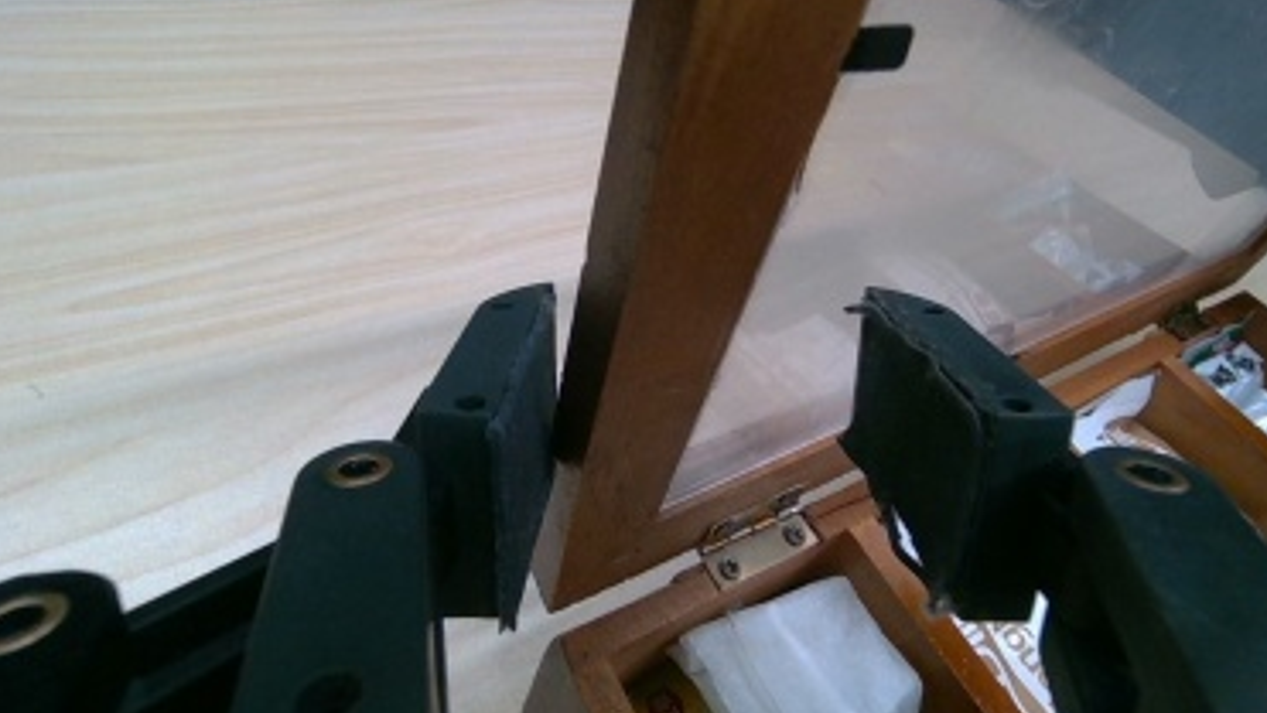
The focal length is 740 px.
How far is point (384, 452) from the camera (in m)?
0.071
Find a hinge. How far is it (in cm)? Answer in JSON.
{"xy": [766, 533], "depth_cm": 14.4}
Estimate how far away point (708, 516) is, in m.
0.135
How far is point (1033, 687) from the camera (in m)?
0.152
